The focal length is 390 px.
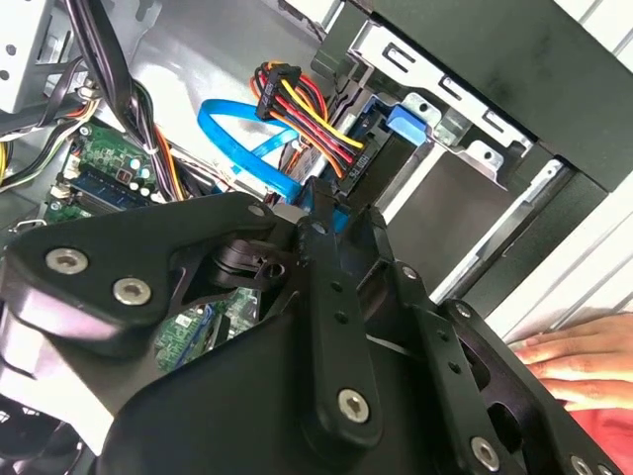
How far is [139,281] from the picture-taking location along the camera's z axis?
0.073 m

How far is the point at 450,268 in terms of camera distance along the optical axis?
0.186 meters

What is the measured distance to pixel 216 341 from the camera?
312 mm

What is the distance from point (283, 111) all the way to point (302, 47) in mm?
158

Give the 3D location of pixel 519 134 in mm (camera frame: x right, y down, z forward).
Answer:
(81, -40, 153)

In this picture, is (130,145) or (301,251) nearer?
(301,251)

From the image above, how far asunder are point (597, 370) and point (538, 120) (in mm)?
315

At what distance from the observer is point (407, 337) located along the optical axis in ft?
0.334

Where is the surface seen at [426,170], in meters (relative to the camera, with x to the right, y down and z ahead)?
(0.050, -0.028, 0.174)

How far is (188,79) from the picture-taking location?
300 mm

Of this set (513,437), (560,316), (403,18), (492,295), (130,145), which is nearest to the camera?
(513,437)

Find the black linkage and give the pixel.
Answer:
(340, 205)

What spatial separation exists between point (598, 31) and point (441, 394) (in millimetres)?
344

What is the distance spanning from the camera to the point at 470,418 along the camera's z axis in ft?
0.242

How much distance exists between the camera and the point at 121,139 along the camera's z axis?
30.3 centimetres

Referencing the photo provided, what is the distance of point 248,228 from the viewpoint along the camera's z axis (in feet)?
0.353

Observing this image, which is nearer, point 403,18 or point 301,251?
point 301,251

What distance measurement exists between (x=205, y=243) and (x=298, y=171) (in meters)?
0.142
